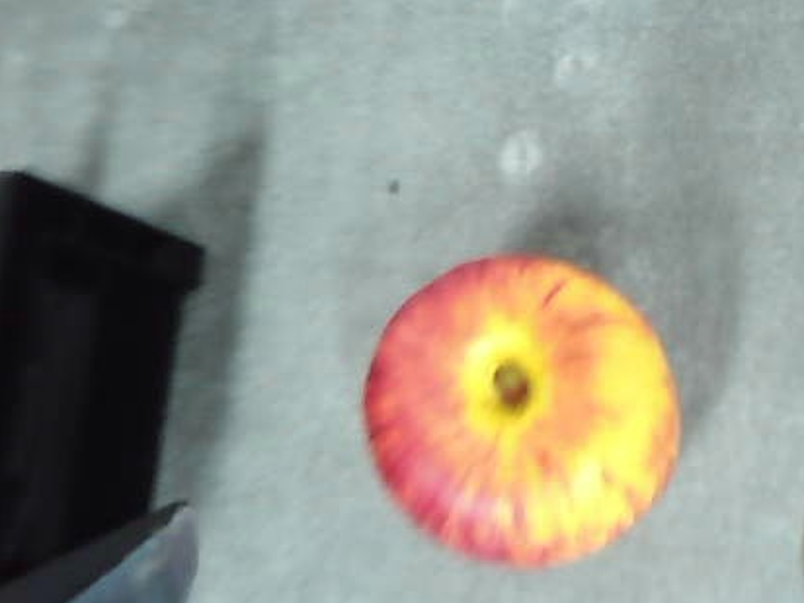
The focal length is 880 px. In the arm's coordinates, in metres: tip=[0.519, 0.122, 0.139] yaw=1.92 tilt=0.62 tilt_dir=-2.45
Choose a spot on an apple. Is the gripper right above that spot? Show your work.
Apple: at (523, 410)
Spot straight below the gripper: (560, 529)
Error right in the picture ≈ -0.006 m
Error up in the picture ≈ 0.024 m
Picture right, in the arm's axes = (cos(yaw), sin(yaw)) = (cos(1.92), sin(1.92)) = (-0.342, 0.940)
Picture up, in the arm's axes = (-sin(yaw), cos(yaw)) = (-0.940, -0.342)
Move = error right · picture right + error up · picture up = -0.006 · (-0.342, 0.940) + 0.024 · (-0.940, -0.342) = (-0.021, -0.014) m
New position = tip + move = (0.519, 0.122) + (-0.021, -0.014) = (0.498, 0.108) m
Length of the move = √((-0.021)² + (-0.014)²) = 0.025 m
Lined up (within 0.02 m)? 0.025 ≥ 0.02, so no
